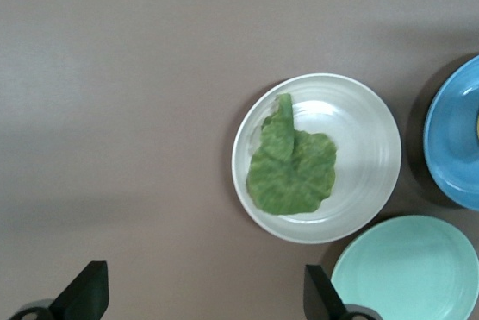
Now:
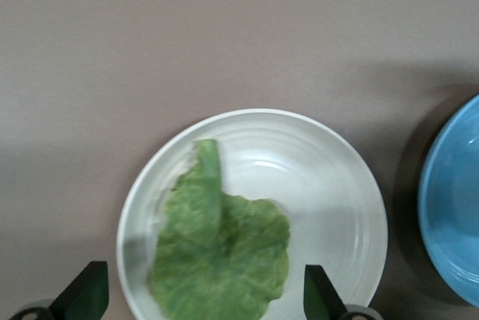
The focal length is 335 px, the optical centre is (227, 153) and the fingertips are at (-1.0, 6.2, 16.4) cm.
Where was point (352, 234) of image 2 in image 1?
[377, 157]
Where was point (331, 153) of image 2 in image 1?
[366, 104]
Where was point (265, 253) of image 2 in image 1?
[320, 168]
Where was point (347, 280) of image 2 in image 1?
[373, 188]
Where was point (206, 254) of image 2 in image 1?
[283, 167]
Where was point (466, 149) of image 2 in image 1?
[460, 99]
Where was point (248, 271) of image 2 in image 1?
[309, 179]
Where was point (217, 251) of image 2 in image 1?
[290, 165]
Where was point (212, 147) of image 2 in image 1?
[288, 98]
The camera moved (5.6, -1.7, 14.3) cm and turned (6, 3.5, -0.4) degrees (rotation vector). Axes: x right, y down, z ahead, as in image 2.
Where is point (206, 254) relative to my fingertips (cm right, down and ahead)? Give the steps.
Same point in image 1: (283, 167)
Lens distortion: small
With the camera's turn undone = (283, 167) rotated by (-6, -3.5, 0.4) degrees = (262, 202)
Disparity in x = 262 - 206 = 56 px
Pixels from centre = 262 - 227 = 35 px
Depth = (focal length * move right - pixels from centre * move ahead) / disparity = (335 * 5.6 - 35 * 14.3) / 56 = (1876 - 500.5) / 56 = 1375.5 / 56 = 24.6 cm
Right of the camera = (x - centre x) * depth / focal length = (206 - 227) * 24.6 / 335 = -1.5 cm
Down from the camera = (y - centre y) * depth / focal length = (254 - 153) * 24.6 / 335 = 7.4 cm
From the fingertips = (right, down, depth) - fingertips = (-1.5, 7.4, 24.6) - (-1.0, 6.2, 16.4) = (-0.5, 1.2, 8.2) cm
Between the fingers? no
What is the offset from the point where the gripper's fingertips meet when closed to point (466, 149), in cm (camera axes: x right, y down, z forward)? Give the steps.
Same point in image 1: (460, 99)
Lens distortion: small
With the camera's turn undone = (460, 99) rotated by (-6, -3.5, 0.4) degrees = (429, 137)
Disparity in x = 429 - 466 = -37 px
Pixels from centre = 429 - 227 = 202 px
Depth = (focal length * move right - pixels from centre * move ahead) / disparity = (335 * 5.6 - 202 * 14.3) / (-37) = (1876 - 2888.6) / (-37) = -1012.6 / (-37) = 27.4 cm
Right of the camera: about 19.8 cm
Down from the camera: about -0.3 cm
From the fingertips = (right, down, depth) - fingertips = (19.8, -0.3, 27.4) - (-1.0, 6.2, 16.4) = (20.8, -6.5, 11.0) cm
Between the fingers? no
